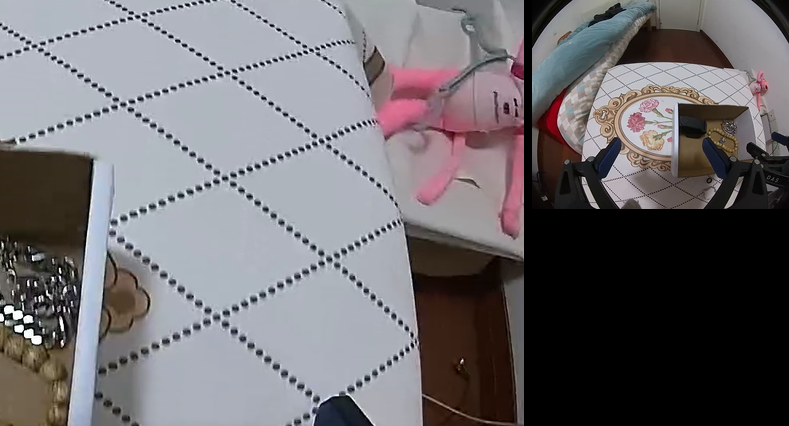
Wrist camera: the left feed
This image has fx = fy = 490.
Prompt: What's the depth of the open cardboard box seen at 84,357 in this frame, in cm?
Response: 11.7 centimetres

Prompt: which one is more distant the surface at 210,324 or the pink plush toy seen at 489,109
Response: the pink plush toy seen at 489,109

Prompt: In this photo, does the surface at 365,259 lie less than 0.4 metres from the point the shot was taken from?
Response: yes

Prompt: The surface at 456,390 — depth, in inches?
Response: 29.2 inches

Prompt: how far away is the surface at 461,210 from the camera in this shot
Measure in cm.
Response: 62.9 centimetres

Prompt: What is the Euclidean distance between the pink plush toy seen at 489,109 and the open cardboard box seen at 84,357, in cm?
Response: 67.9 centimetres

